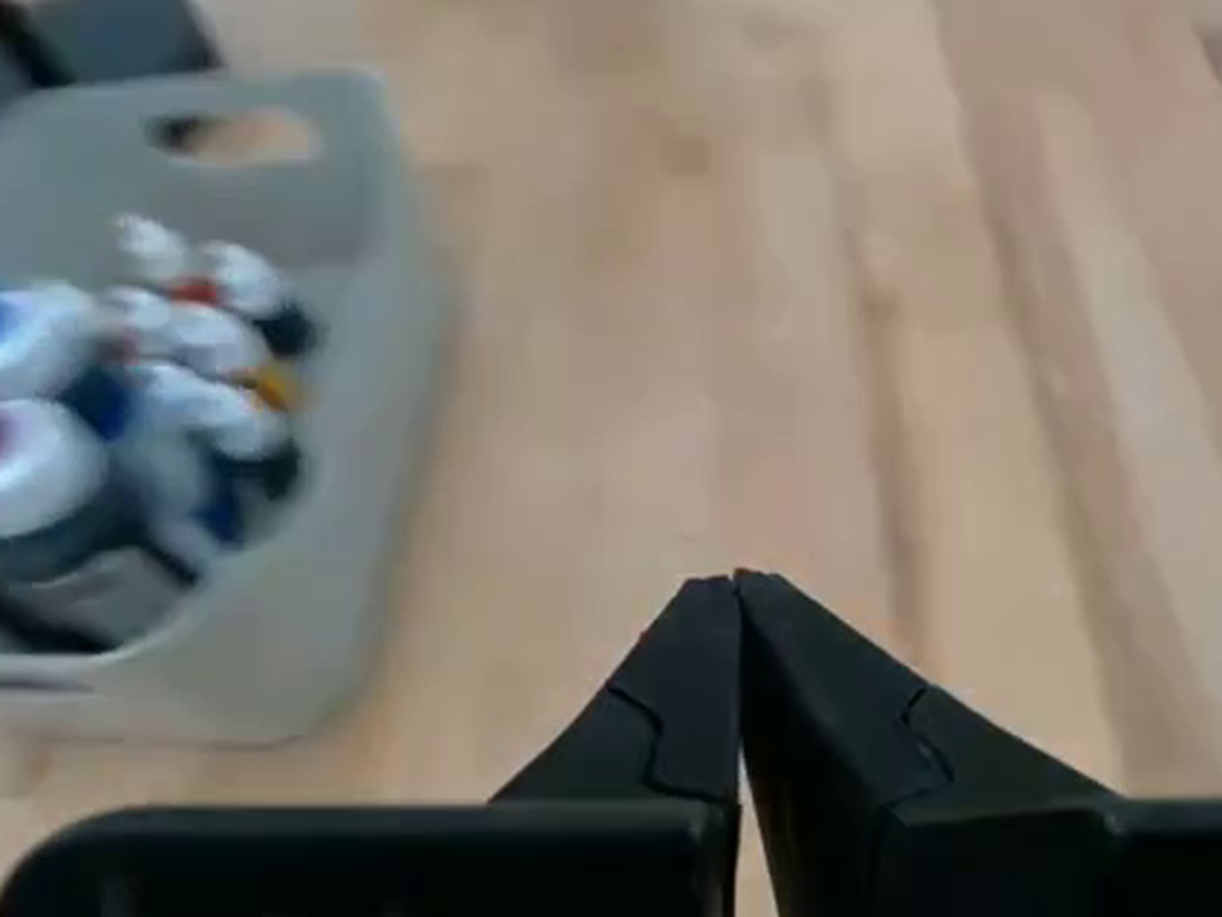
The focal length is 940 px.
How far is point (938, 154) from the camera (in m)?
0.349
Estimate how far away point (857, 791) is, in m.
0.063
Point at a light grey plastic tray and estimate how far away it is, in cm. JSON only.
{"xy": [243, 667], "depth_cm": 21.9}
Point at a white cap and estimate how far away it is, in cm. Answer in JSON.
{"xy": [1, 500], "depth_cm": 19.3}
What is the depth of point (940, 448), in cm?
27.7
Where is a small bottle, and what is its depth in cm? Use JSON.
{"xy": [257, 292], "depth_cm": 30.8}
